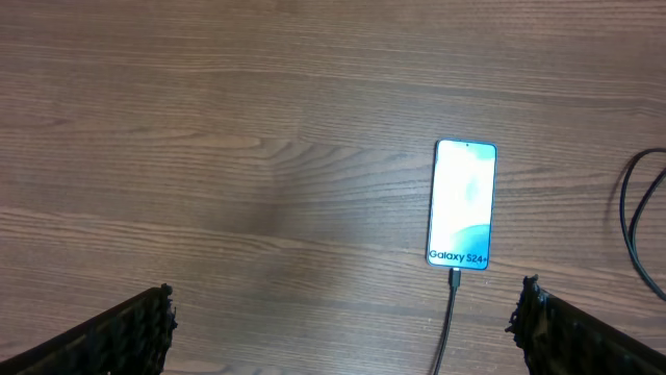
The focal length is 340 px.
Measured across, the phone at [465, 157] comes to 7.6cm.
